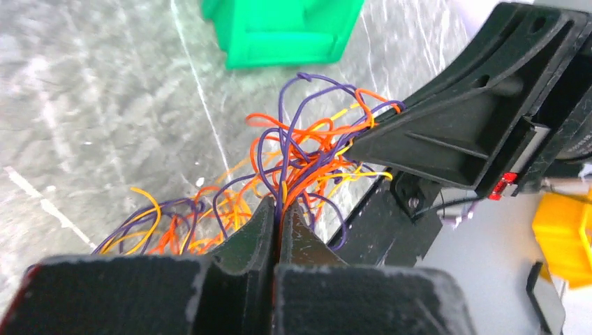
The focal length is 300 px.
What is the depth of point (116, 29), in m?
0.222
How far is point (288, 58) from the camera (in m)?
0.264
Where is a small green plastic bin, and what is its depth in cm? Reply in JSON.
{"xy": [309, 21], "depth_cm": 31.0}
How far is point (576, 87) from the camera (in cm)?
14.4
